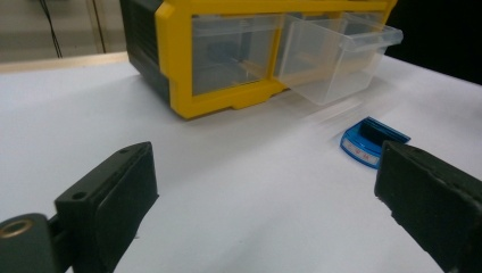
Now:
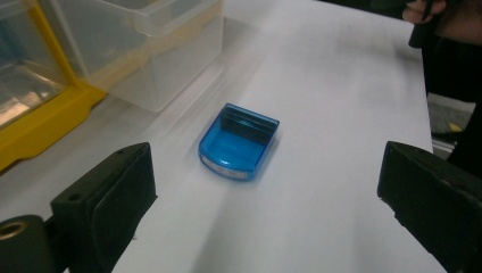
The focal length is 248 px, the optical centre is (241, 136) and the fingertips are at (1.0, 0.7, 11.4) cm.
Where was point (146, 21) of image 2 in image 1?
[349, 42]
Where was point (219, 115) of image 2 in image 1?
[360, 122]
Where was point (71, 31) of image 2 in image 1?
[288, 47]
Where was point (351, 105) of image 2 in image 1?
out of view
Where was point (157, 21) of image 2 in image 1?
[356, 43]
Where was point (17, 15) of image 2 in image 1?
[262, 31]
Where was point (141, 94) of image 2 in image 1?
[312, 94]
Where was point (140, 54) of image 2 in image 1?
[325, 69]
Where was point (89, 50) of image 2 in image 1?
[293, 59]
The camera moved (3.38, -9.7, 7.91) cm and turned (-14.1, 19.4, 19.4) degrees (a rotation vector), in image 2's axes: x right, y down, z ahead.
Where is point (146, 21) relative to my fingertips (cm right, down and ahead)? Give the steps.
Match in image 1: (349, 42)
Lens distortion: small
With the camera's turn undone = (349, 42) rotated by (14.1, -19.4, -19.4) degrees = (219, -47)
Disparity in x = 219 − 146 = 73 px
Pixels from centre = 219 − 241 = -22 px
Depth = (focal length × move right − pixels from centre × move ahead) ÷ disparity = (248 × 3.38 − (-22) × 7.91) ÷ 73 = (838.24 − (-174.02)) ÷ 73 = 1012.26 ÷ 73 = 13.9 cm
Right of the camera ≈ -5.4 cm
Down from the camera ≈ -6.5 cm
From the fingertips = (right, down, depth) − fingertips = (-5.4, -6.5, 13.9) − (1.0, 0.7, 11.4) = (-6.4, -7.2, 2.5) cm
Would closing now pinch that exact spot? no
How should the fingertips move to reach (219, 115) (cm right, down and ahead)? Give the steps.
Match in image 1: (360, 122)
Lens distortion: small
With the camera's turn undone = (360, 122) rotated by (14.1, -19.4, -19.4) degrees = (252, 39)
Disparity in y = 39 − 115 = -76 px
Pixels from centre = 39 − 136 = -97 px
Depth = (focal length × move down − pixels from centre × move ahead) ÷ disparity = (248 × (-9.7) − (-97) × 7.91) ÷ (-76) = (-2405.6 − (-767.27)) ÷ (-76) = -1638.33 ÷ (-76) = 21.6 cm
Right of the camera = (x − centre x) × depth ÷ focal length = (219 − 241) × 21.6 ÷ 248 = -1.9 cm
Down from the camera = (y − centre y) × depth ÷ focal length = (115 − 136) × 21.6 ÷ 248 = -1.8 cm
From the fingertips = (right, down, depth) − fingertips = (-1.9, -1.8, 21.6) − (1.0, 0.7, 11.4) = (-2.9, -2.5, 10.2) cm
Would closing now pinch that exact spot? no
